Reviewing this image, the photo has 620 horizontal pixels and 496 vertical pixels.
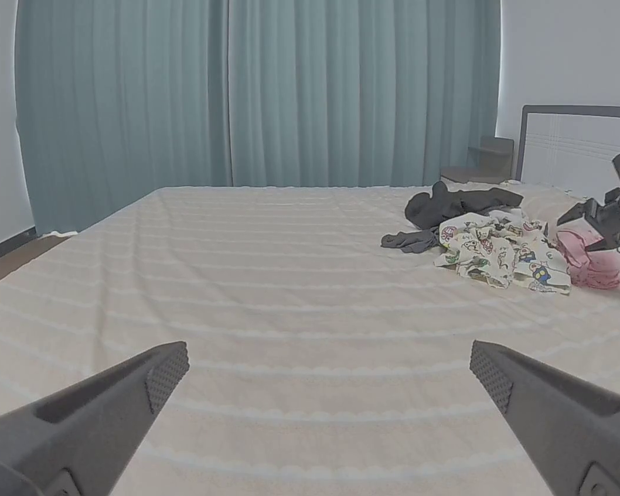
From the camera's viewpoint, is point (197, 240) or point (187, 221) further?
point (187, 221)

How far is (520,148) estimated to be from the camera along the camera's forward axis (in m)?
1.394

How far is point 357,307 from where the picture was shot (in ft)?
1.880

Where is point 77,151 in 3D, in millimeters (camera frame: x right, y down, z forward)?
(-1600, -588, 1706)

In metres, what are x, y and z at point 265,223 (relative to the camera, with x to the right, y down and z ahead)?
(-0.151, -0.080, 1.015)

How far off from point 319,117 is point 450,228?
3.799 feet

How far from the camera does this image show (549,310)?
0.494 metres

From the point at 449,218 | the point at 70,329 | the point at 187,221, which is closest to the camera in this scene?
the point at 70,329

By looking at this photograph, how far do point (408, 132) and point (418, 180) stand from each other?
31.5 centimetres

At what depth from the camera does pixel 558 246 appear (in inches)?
24.85

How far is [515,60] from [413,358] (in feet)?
5.983

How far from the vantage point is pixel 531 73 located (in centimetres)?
120.6

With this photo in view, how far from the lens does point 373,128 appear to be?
1.649m

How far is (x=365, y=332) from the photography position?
50.5cm

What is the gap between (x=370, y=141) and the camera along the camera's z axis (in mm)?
1682

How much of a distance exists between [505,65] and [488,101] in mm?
251

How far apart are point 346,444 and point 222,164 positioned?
1.671 m

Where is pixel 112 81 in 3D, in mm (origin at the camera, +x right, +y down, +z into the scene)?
(-1260, -981, 1518)

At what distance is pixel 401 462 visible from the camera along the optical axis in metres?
0.296

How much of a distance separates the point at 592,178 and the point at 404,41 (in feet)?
4.043

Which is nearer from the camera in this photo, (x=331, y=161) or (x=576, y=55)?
(x=576, y=55)

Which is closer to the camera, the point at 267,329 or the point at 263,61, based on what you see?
the point at 267,329

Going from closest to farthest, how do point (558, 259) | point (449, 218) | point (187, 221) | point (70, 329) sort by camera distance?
point (70, 329) → point (558, 259) → point (449, 218) → point (187, 221)
